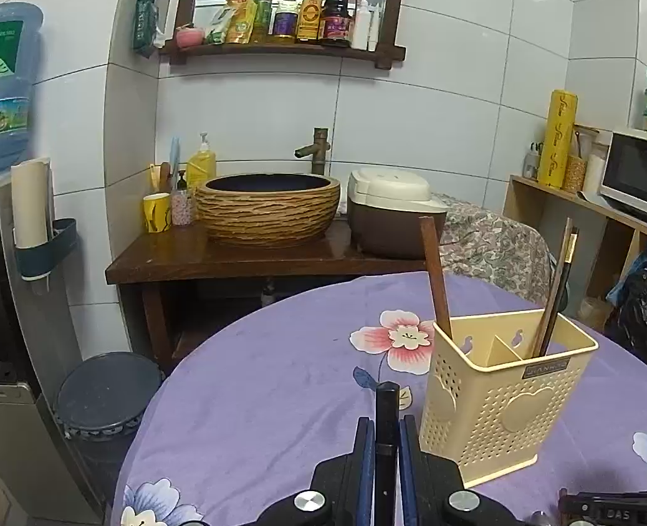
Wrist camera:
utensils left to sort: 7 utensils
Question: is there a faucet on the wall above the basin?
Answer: yes, there is

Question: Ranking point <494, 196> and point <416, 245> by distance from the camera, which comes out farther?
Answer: Of point <494, 196> and point <416, 245>, the more remote from the camera is point <494, 196>.

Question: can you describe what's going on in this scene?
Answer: a round table with a purple flowered cloth fills the front, with a cream plastic basket holding a few long utensils on it and a dark gripper reaching in from the bottom. behind it, a brown wooden counter holds a woven-look basin and a brown and cream lidded container against a white tiled wall. there's a shelf of bottles and packets up top, a water jug at the left and a microwave at the right.

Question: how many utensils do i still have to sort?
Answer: 7 utensils

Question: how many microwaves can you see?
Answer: just one

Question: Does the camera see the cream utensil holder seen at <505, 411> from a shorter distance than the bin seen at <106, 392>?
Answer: Yes

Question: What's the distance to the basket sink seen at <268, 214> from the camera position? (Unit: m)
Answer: The basket sink seen at <268, 214> sits 0.859 m from the camera.

